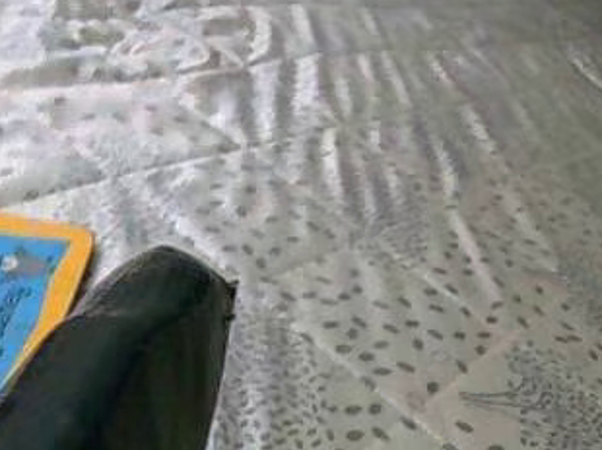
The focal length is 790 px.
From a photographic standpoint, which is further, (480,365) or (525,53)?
(525,53)

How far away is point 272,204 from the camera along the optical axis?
0.46 meters

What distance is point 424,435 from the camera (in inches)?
13.50

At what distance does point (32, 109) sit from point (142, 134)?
6.0cm

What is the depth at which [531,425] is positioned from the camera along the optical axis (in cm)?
36.7

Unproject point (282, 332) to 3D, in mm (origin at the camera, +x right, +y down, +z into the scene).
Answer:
(-8, 51, 373)

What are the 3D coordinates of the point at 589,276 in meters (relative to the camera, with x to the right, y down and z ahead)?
(0.198, 0.035, 0.514)

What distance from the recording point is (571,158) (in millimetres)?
692

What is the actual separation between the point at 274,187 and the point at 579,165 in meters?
0.34

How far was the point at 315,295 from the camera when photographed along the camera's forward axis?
1.326 ft

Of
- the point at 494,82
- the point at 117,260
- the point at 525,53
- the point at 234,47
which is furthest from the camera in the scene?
the point at 525,53

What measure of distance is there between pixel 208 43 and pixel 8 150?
234mm

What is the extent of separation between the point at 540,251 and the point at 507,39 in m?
0.51

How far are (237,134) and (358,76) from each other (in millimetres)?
188

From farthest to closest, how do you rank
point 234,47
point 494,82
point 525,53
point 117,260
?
1. point 525,53
2. point 494,82
3. point 234,47
4. point 117,260

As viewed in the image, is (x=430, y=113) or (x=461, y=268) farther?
(x=430, y=113)

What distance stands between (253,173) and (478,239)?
15.1cm

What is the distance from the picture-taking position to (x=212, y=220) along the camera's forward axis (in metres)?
0.43

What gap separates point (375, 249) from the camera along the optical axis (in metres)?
0.46

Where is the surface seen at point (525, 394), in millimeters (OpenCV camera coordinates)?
(115, 87, 386)

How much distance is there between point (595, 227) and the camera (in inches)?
22.88

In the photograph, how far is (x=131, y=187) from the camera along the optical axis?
43.7 centimetres

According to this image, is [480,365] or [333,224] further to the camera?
[333,224]
